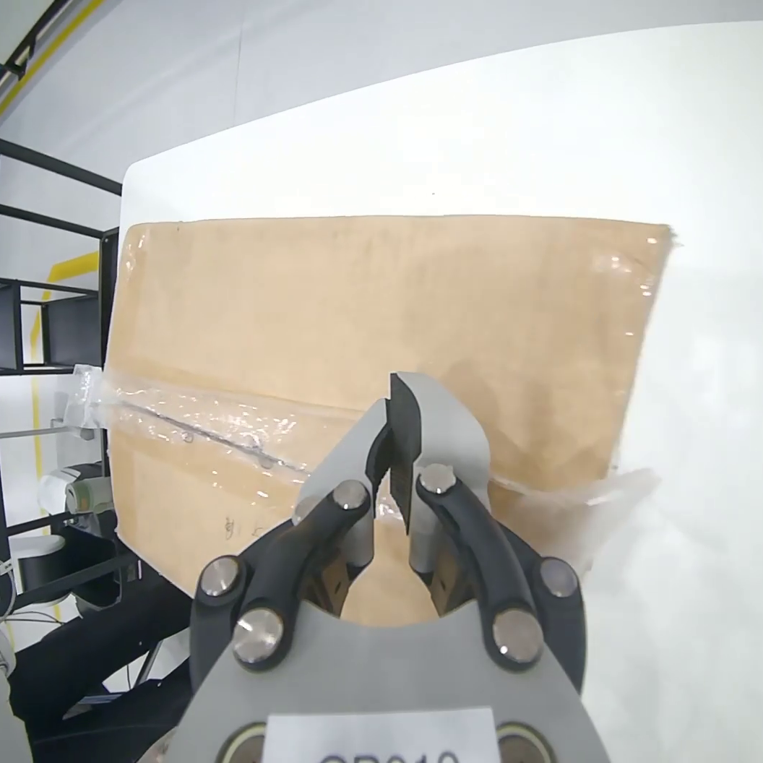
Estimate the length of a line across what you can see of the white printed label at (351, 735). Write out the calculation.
Actual size: about 3.4 cm
Edge pixels: (266, 735), (496, 735)
Apparent size = 496 - 266 = 230 px
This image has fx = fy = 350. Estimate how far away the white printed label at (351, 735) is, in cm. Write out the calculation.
Distance = focal length * actual size / apparent size = 350 * 3.4 / 230 = 5.2 cm
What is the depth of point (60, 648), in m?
0.580
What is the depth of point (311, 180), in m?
0.369
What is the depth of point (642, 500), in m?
0.253
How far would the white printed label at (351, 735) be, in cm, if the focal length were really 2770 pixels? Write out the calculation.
Distance = focal length * actual size / apparent size = 2770 * 3.4 / 230 = 40.9 cm
